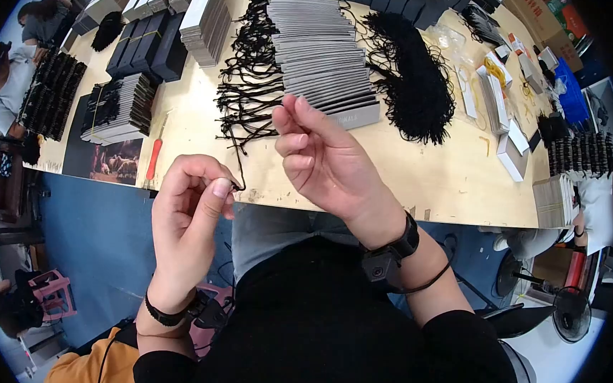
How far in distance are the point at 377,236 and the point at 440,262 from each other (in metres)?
0.147

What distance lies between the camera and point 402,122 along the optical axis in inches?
12.19

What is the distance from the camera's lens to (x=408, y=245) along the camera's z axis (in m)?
0.220

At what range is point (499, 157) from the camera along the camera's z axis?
32.9 centimetres

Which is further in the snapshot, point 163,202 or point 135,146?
point 135,146

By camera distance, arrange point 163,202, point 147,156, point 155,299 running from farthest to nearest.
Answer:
point 147,156, point 155,299, point 163,202

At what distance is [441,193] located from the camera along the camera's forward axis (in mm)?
313

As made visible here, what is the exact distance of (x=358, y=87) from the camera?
0.932 ft

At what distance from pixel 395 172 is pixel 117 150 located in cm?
47.4

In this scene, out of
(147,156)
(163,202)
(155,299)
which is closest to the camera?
(163,202)

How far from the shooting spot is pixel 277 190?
11.63 inches

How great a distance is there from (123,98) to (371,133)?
1.265 ft

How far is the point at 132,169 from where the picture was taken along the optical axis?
28.1 cm

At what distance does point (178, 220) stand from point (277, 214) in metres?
0.294

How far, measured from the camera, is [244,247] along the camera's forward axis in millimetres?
433

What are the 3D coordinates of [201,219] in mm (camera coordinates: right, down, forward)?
(-79, 21, 151)

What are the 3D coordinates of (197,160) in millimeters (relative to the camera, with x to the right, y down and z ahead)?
(-79, -23, 144)

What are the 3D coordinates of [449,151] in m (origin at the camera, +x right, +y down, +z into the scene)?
(0.251, -0.069, 0.318)

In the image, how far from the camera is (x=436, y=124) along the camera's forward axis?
1.029 feet

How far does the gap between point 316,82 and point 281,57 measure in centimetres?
7.0

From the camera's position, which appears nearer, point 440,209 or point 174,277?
point 174,277

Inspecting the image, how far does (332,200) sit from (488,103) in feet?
1.464
